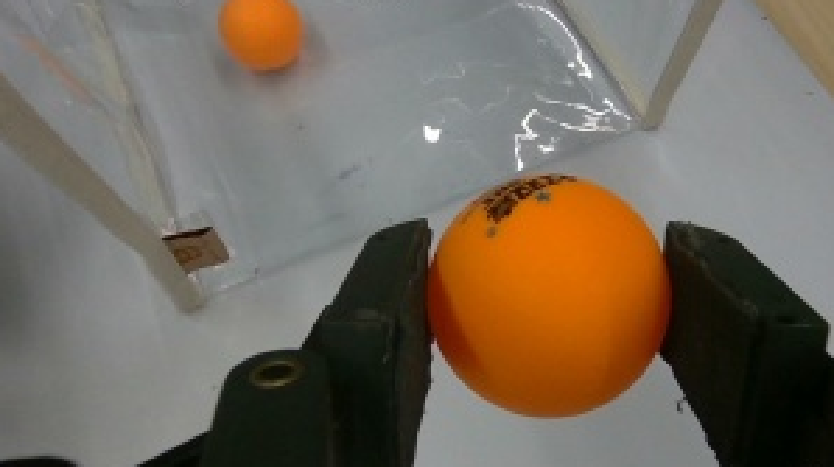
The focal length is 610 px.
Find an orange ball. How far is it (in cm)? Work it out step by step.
Location: (261, 23)
Edge pixels: (219, 29), (303, 29)
Apparent span = 303 - 219 = 84 px
Physical span ≈ 3.9 cm
Depth = focal length * physical span / apparent span = 610 * 3.9 / 84 = 28.3 cm
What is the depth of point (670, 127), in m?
0.324
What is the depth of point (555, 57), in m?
0.337
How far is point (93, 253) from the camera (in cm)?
27.2
